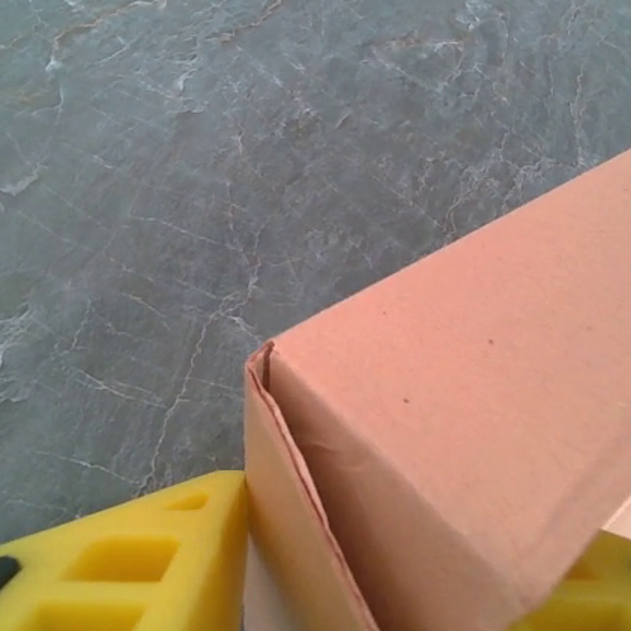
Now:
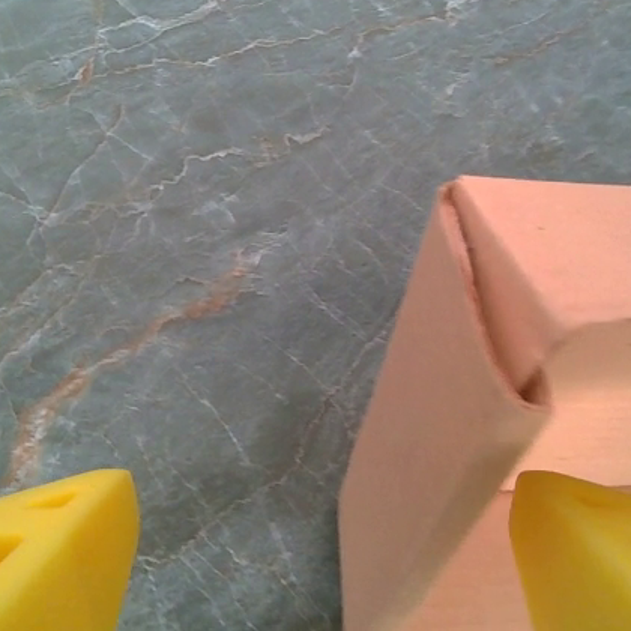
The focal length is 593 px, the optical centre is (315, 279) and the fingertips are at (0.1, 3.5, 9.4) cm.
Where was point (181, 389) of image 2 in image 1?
out of view
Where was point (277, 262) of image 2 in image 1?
[27, 352]
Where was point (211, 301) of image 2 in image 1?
out of view
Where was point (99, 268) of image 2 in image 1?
out of view
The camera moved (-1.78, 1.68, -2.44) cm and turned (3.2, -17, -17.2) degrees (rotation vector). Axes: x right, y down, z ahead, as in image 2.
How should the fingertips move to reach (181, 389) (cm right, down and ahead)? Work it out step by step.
Match in image 1: out of view, so can't triangulate
Depth by eye ≈ 16.4 cm
Right of the camera = (x - centre x) × depth / focal length = (181 - 315) × 16.4 / 593 = -3.7 cm
Down from the camera = (y - centre y) × depth / focal length = (389 - 279) × 16.4 / 593 = 3.0 cm
From the fingertips = (right, down, depth) - fingertips = (-3.7, 3.0, 16.4) - (0.1, 3.5, 9.4) = (-3.8, -0.5, 7.0) cm
Is that point where the fingertips would close? no
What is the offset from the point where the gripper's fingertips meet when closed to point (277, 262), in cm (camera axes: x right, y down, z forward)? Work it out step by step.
Match in image 1: (27, 352)
Lens distortion: small
With the camera's turn undone = (27, 352) rotated by (-3.2, 17, 17.2) degrees = (207, 321)
Shift in x = 207 - 277 = -70 px
Pixels from centre = 207 - 315 = -108 px
Depth = (focal length × move right - pixels from centre × move ahead) / shift = (593 × (-1.78) - (-108) × (-2.44)) / (-70) = (-1055.54 - 263.52) / (-70) = -1319.06 / (-70) = 18.8 cm
Right of the camera = (x - centre x) × depth / focal length = (277 - 315) × 18.8 / 593 = -1.2 cm
Down from the camera = (y - centre y) × depth / focal length = (262 - 279) × 18.8 / 593 = -0.5 cm
From the fingertips = (right, down, depth) - fingertips = (-1.2, -0.5, 18.8) - (0.1, 3.5, 9.4) = (-1.3, -4.0, 9.4) cm
Is that point where the fingertips would close? no
